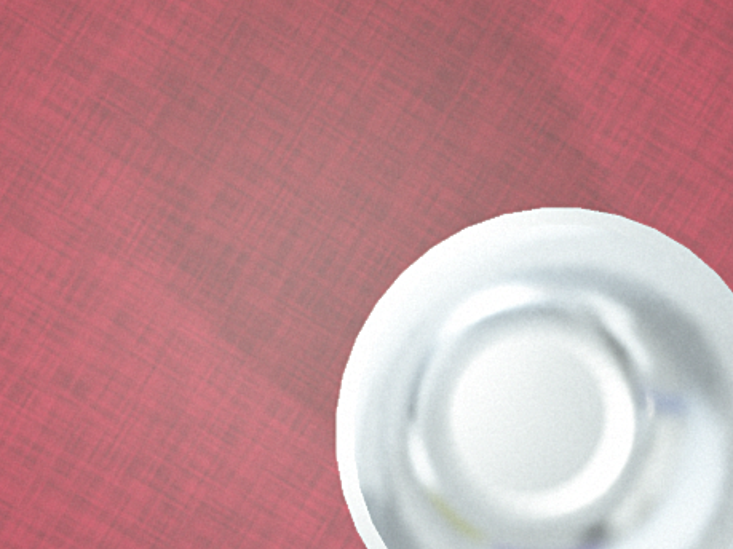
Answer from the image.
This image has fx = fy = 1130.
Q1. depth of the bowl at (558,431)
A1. Looks like 23.1 cm.

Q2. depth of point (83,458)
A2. Looks like 22.5 cm.

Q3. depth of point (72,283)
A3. Looks like 22.4 cm.

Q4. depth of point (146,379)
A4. Looks like 22.6 cm.

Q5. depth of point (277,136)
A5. Looks like 22.8 cm.

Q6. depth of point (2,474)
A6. Looks like 22.3 cm.

